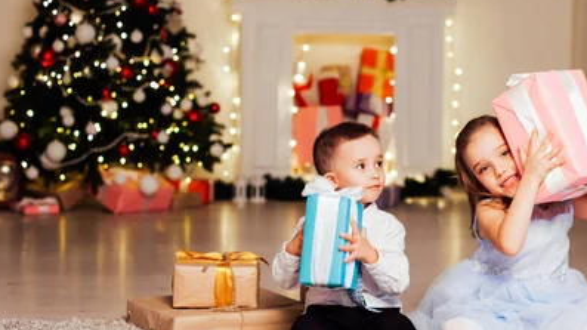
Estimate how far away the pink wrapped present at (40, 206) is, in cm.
563.7
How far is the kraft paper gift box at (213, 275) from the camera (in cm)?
276.0
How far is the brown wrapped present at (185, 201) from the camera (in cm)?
605.5
